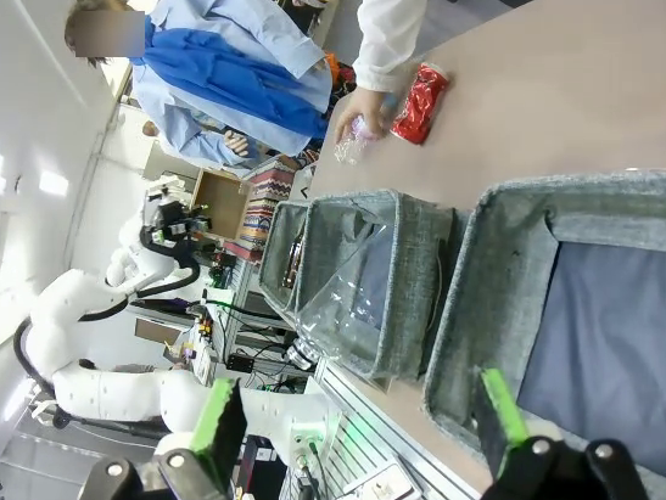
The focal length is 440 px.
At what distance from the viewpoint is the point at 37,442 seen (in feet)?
11.406

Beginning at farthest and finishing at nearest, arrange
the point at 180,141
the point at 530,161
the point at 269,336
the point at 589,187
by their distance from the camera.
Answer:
the point at 269,336
the point at 180,141
the point at 530,161
the point at 589,187

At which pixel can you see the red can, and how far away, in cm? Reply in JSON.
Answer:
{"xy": [420, 104], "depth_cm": 64.2}

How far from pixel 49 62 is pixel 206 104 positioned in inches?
115.13

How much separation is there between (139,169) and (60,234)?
1448 millimetres

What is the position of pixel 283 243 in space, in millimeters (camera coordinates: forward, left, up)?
(1085, 124, 15)

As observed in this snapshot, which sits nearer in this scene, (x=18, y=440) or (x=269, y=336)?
(x=269, y=336)

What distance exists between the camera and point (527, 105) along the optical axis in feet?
1.502

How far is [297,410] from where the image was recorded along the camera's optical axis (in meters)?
0.983

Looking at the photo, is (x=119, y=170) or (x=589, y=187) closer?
(x=589, y=187)

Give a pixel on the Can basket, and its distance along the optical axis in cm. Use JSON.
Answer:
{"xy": [501, 259], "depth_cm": 40.0}

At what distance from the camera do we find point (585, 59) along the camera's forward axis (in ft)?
1.257

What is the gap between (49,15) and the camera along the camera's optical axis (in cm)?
257.4

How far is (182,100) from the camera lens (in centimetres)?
126.0

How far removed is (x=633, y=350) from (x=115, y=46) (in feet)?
4.692

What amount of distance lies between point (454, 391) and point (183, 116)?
1.301 m

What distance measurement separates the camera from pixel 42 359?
0.743 m

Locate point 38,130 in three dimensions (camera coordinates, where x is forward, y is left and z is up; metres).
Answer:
(3.186, 2.622, 1.062)

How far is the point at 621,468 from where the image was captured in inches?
3.04
